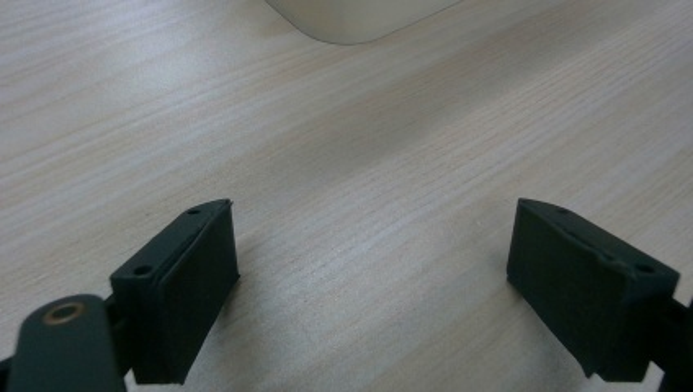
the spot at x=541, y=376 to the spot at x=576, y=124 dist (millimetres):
101
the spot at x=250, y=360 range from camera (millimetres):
102
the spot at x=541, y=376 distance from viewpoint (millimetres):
103
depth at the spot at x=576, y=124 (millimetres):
147
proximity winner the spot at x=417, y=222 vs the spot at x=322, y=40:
spot at x=417, y=222
